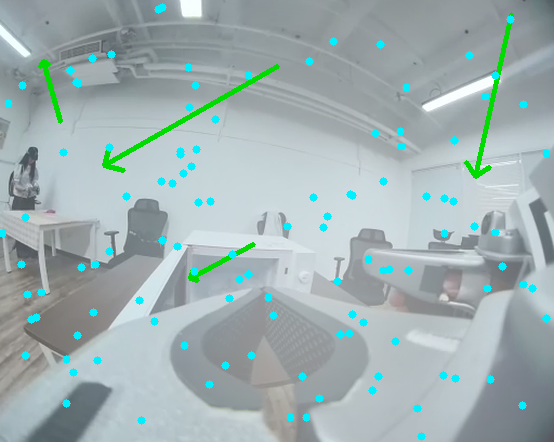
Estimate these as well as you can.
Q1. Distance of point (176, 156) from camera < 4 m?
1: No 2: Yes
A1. 2

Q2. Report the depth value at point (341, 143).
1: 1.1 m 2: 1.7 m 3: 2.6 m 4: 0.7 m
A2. 3

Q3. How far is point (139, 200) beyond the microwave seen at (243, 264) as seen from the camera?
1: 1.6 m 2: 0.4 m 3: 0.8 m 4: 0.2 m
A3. 3

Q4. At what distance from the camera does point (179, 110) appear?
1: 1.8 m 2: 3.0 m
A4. 1

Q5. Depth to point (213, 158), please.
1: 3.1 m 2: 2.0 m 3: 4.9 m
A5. 2

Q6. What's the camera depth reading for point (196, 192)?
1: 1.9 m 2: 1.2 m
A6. 1

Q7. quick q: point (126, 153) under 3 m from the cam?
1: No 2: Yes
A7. 2

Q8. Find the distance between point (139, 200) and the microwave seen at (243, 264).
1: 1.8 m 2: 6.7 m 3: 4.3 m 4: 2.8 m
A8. 1

